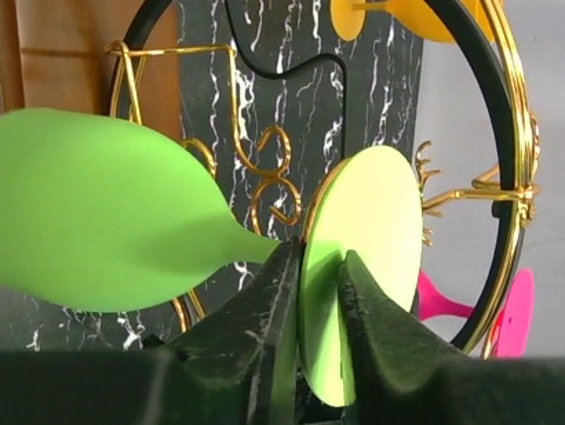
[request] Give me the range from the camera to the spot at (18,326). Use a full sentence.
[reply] Measured from the camera, the spot at (18,326) is 14.5 in away.
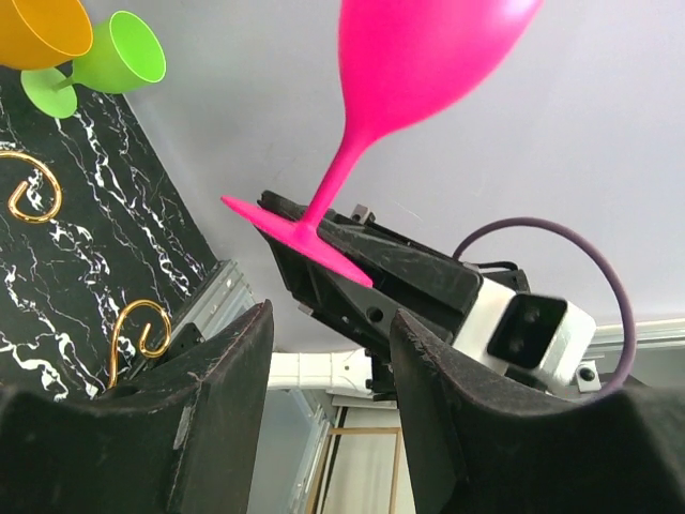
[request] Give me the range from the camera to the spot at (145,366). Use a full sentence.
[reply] Measured from the camera, the spot at (145,366) is 25.0 in away.
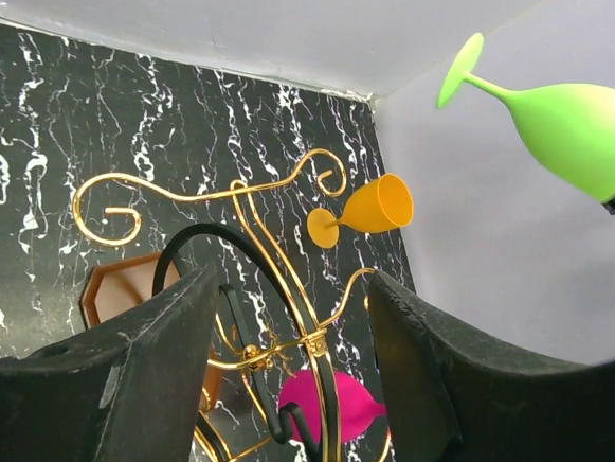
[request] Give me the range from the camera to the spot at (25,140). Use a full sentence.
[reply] Measured from the camera, the spot at (25,140) is 18.6 in away.
